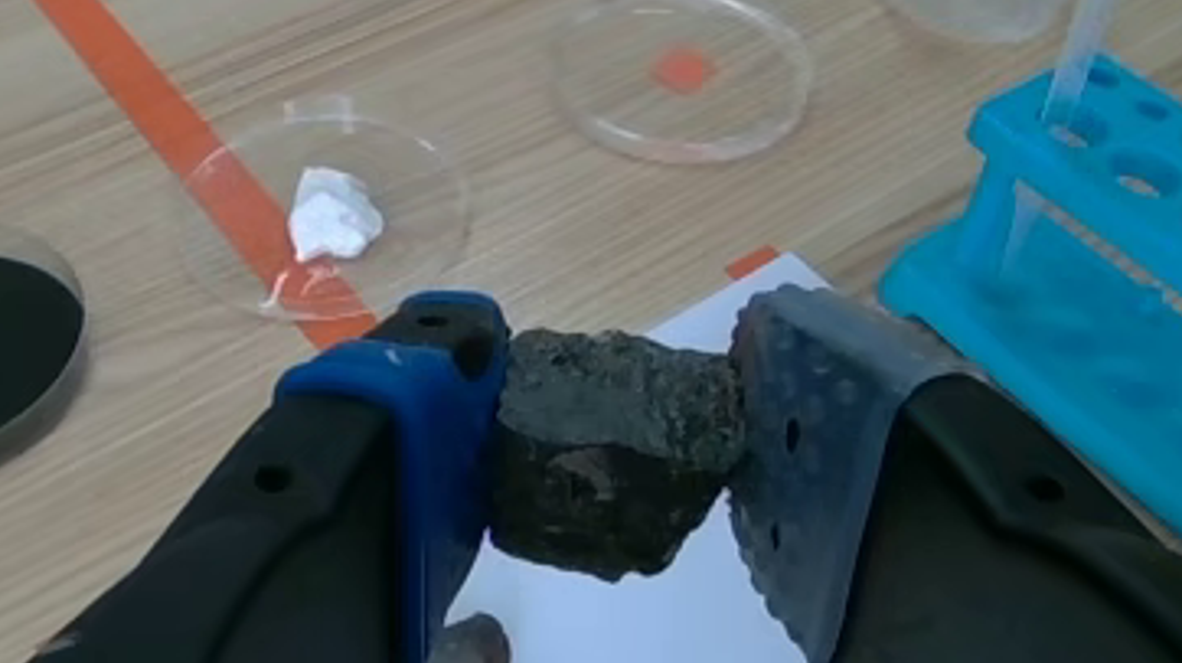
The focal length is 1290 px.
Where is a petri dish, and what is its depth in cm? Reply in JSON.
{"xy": [677, 70], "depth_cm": 44.9}
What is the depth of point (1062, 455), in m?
0.106
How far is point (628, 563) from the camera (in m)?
0.143
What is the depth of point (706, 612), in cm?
31.0
